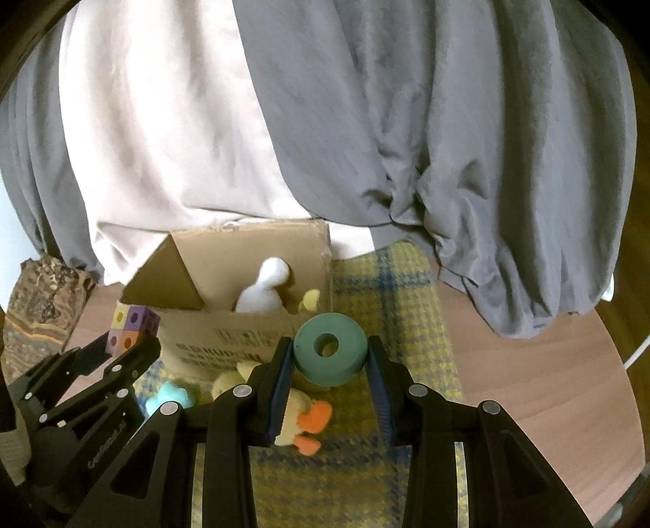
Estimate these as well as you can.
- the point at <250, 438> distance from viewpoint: 6 centimeters.
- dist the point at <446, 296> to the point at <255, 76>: 49 centimeters.
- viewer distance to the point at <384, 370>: 9 centimeters.
